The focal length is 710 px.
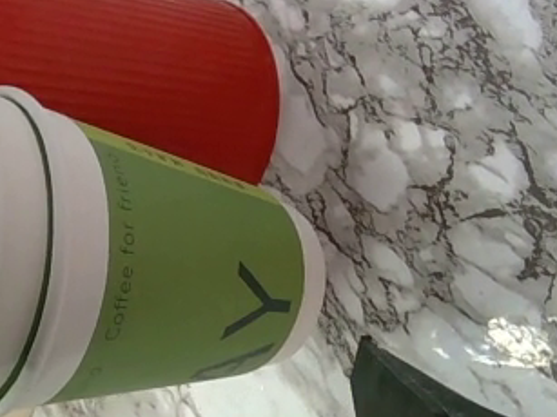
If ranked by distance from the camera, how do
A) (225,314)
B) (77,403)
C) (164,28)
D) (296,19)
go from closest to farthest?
(225,314), (164,28), (296,19), (77,403)

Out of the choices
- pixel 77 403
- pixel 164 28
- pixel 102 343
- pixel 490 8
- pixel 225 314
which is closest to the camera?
pixel 102 343

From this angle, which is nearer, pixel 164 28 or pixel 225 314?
pixel 225 314

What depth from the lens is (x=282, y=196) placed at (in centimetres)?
30.7

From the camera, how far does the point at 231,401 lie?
32.6cm

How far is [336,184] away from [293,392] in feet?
0.29

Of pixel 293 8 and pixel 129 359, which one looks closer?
pixel 129 359

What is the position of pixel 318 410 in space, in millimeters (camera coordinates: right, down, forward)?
(16, 83, 291)

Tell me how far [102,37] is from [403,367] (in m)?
0.17

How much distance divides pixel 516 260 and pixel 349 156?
7.6 cm

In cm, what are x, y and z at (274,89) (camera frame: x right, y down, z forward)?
(-0.2, -4.9, 30.6)

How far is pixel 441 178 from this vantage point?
0.26 m

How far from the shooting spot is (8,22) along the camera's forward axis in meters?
0.22

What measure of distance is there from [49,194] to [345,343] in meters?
0.16

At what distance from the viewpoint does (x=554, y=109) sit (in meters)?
0.23

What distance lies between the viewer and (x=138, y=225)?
6.89 inches

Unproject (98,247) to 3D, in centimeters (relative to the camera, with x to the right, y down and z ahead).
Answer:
(-4.2, 0.9, 16.2)

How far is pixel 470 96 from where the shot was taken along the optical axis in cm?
25.0

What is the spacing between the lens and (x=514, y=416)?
23.6 centimetres

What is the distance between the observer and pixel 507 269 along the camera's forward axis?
0.24m

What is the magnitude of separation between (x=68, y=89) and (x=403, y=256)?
0.13m

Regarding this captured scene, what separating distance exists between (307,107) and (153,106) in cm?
6.8

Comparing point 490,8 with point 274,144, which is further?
point 274,144
